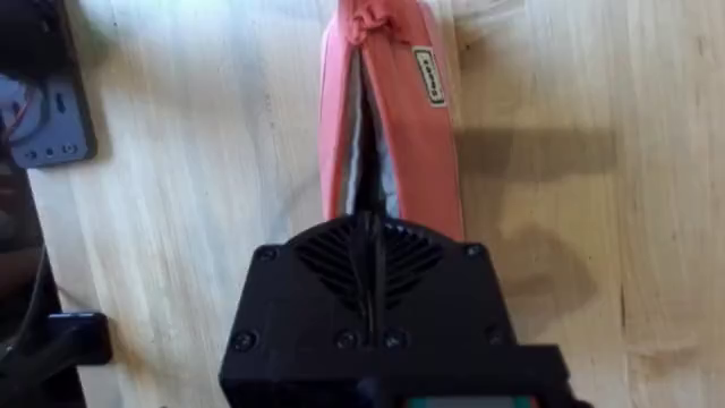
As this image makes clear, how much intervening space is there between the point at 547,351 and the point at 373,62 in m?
0.15

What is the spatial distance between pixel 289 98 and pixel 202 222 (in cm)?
12.2

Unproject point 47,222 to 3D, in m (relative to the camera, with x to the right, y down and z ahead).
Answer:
(-0.273, 0.021, 0.352)

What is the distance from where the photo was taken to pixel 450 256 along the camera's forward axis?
14.5cm

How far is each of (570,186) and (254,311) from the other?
0.24 metres

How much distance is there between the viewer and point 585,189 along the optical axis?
28.0 cm

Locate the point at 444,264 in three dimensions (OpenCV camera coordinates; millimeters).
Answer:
(26, 23, 141)

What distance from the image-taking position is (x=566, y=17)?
26.8cm

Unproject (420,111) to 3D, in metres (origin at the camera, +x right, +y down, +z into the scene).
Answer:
(0.029, -0.046, 0.222)

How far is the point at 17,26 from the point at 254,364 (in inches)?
13.47

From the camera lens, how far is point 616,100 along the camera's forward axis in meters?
0.27

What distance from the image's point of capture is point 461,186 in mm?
293

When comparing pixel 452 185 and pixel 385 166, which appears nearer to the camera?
pixel 385 166

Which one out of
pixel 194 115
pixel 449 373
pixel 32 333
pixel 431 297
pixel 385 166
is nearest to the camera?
pixel 449 373

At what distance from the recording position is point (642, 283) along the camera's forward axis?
0.926 feet

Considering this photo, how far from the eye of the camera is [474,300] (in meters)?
0.12

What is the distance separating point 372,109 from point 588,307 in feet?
0.69

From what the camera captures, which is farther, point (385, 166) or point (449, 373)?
point (385, 166)

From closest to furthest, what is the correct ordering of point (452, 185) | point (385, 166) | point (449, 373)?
1. point (449, 373)
2. point (385, 166)
3. point (452, 185)

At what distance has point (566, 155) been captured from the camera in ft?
0.92

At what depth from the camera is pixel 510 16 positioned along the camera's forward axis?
0.27 metres

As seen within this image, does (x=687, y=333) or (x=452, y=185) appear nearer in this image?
(x=452, y=185)

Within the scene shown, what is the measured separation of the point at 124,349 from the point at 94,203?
12.9 cm
